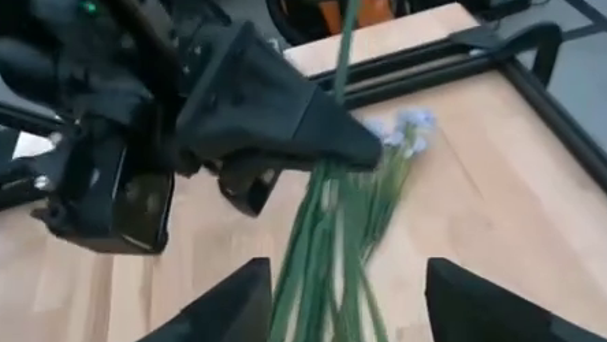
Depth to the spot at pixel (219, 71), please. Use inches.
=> 6.9 inches
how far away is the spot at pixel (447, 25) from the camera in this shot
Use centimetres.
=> 69.3 centimetres
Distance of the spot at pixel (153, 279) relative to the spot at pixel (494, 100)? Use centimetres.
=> 46.8 centimetres
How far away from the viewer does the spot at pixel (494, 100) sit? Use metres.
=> 0.569 metres
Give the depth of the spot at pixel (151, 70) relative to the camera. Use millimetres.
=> 178 millimetres
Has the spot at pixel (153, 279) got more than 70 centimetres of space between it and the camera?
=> No
